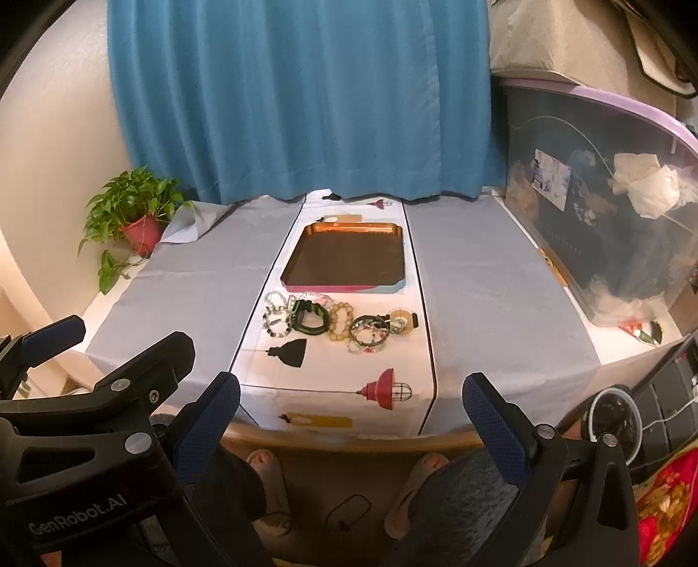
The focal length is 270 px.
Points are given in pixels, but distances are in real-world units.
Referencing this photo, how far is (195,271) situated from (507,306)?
73.8cm

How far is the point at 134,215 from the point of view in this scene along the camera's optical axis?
0.636 m

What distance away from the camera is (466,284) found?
1.670 ft

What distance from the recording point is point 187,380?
393 millimetres

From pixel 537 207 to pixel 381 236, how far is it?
44.4cm

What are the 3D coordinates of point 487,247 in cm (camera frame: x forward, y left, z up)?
(59.0, -33.9, 11.5)

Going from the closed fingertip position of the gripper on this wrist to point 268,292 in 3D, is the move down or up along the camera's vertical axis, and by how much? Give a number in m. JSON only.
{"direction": "up", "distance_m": 0.042}

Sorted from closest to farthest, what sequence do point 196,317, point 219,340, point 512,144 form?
point 219,340 → point 196,317 → point 512,144

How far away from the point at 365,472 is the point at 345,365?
53.8 cm

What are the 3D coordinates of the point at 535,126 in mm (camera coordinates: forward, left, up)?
(455, -468, 426)

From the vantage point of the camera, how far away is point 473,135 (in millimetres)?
622

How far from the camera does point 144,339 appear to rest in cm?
46.6

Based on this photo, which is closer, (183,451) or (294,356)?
(183,451)

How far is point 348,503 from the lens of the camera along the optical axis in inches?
24.70

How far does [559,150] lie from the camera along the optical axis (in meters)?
0.390

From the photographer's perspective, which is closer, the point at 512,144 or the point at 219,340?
the point at 219,340

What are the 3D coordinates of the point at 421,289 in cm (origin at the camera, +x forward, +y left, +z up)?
(51.0, -14.0, 1.0)

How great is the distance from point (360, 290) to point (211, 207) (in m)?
0.619

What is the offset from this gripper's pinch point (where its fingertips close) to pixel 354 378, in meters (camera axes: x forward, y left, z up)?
(0.253, -0.006, -0.086)

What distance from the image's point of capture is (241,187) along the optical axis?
840 millimetres

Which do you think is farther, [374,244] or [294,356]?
[374,244]

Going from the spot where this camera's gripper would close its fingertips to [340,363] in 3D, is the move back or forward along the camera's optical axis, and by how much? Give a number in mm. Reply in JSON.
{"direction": "forward", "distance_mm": 274}

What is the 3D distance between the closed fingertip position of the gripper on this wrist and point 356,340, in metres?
0.300

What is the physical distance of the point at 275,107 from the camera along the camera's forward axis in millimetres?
627

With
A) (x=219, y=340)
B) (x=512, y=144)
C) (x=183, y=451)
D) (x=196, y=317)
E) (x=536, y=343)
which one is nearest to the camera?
(x=183, y=451)

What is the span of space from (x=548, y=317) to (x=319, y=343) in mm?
436

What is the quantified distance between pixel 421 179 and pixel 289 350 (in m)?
0.598
